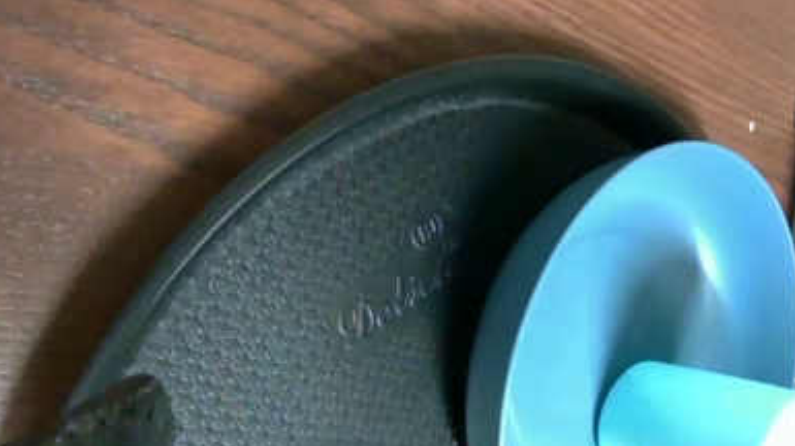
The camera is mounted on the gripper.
Input: L/R offset to the cup from the tips? Reply in plain English.
Output: Estimate: 3.4 inches right.
Input: The cup: how far above or below the gripper axis, as the wrist camera sees it? Reply in plain English.
Output: Approximately 5.6 inches down.
Input: Looking down the gripper's axis, how far ahead of the tips is the cup? Reply in plain English.
Output: Something like 5.0 inches.
